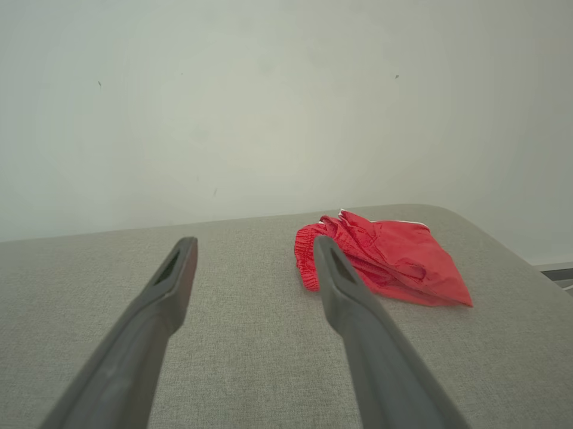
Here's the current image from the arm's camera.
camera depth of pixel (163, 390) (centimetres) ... 22.2
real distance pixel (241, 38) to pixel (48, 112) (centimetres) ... 40.3
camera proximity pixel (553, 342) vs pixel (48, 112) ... pixel (553, 342)
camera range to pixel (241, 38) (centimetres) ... 51.1
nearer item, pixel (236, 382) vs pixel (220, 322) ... pixel (236, 382)
